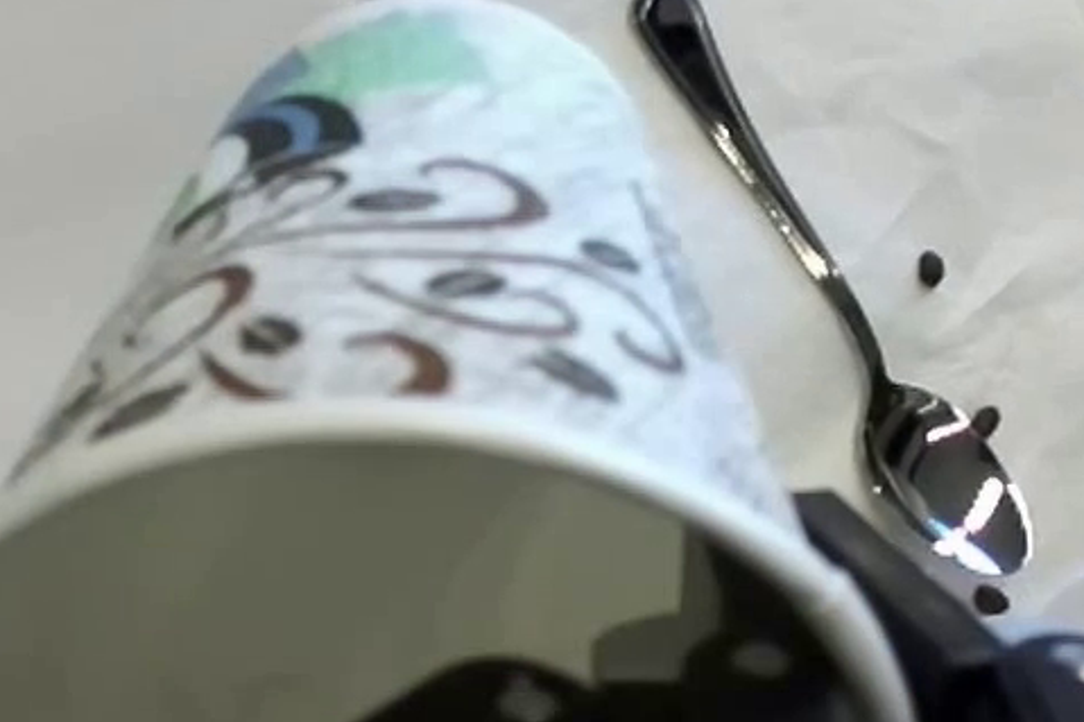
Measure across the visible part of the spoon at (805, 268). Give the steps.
Physical size ≈ 16.3 cm
Edge pixels: (635, 29), (1018, 568)
Size in the image = √((1018 − 635)² + (568 − 29)²) = 661 px
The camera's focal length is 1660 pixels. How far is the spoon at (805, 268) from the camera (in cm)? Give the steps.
Distance = focal length × physical size / size in the image = 1660 × 16.3 / 661 = 40.9 cm
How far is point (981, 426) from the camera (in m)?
0.42
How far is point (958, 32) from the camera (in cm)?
42.7
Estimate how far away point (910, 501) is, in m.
0.40
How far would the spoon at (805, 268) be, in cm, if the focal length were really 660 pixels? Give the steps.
Distance = focal length × physical size / size in the image = 660 × 16.3 / 661 = 16.3 cm
